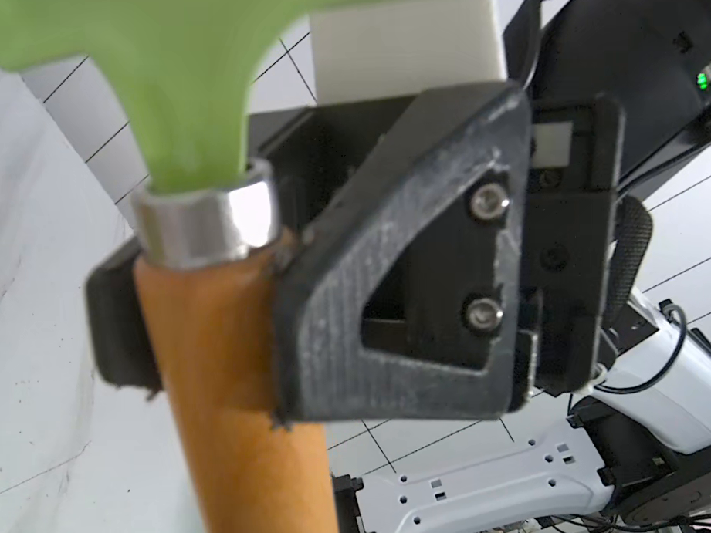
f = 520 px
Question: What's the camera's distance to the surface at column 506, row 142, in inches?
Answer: The surface at column 506, row 142 is at a depth of 4.0 in.

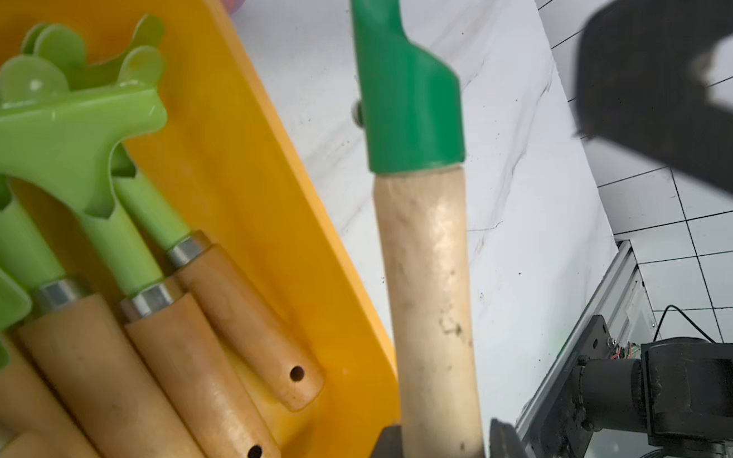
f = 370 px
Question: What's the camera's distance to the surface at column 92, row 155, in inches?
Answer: The surface at column 92, row 155 is at a depth of 5.8 in.

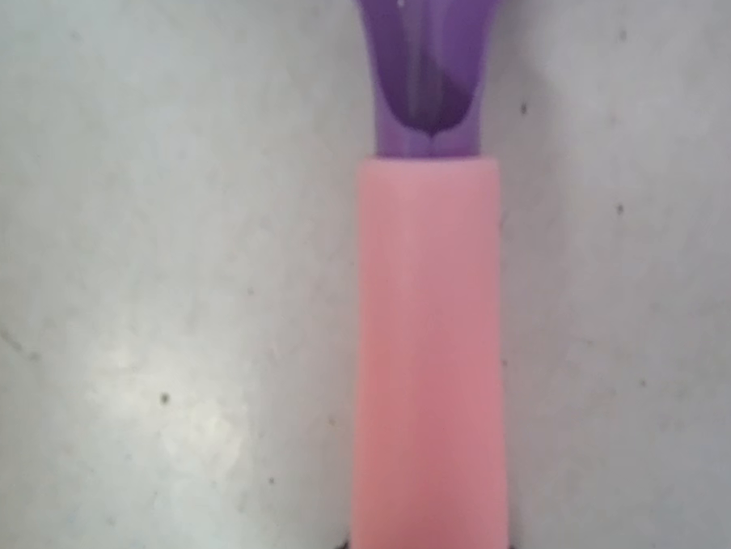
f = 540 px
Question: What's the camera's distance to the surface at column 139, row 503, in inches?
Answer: The surface at column 139, row 503 is at a depth of 3.7 in.

